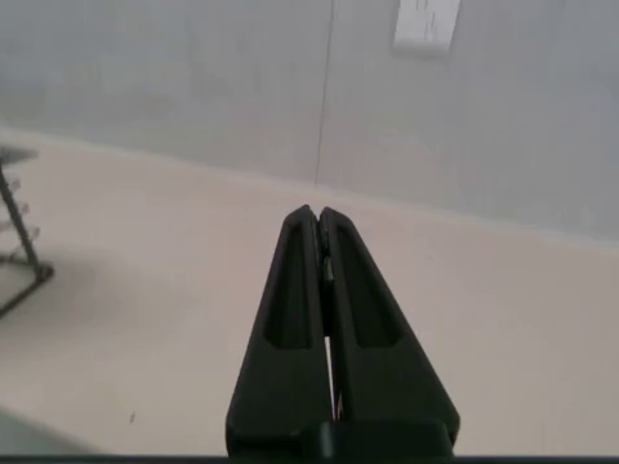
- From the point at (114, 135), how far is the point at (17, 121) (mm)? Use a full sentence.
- The estimated distance from the point at (17, 121) to the point at (114, 135) is 267 mm.
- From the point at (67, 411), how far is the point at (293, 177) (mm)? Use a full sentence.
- The estimated distance from the point at (293, 177) to the point at (67, 411) is 489 mm.
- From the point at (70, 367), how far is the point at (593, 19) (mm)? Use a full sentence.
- The estimated distance from the point at (593, 19) to the point at (70, 367) is 730 mm.
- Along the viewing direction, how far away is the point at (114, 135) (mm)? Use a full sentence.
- In this image, the depth of the point at (114, 135) is roughly 843 mm.
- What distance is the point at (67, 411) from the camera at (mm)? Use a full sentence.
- The camera is separated from the point at (67, 411) by 372 mm.
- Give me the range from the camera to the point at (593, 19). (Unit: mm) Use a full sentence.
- From the lens, the point at (593, 19) is about 538 mm away.
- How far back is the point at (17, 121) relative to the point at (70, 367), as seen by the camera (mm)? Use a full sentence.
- From the viewpoint, the point at (17, 121) is farther than the point at (70, 367) by approximately 497 mm.
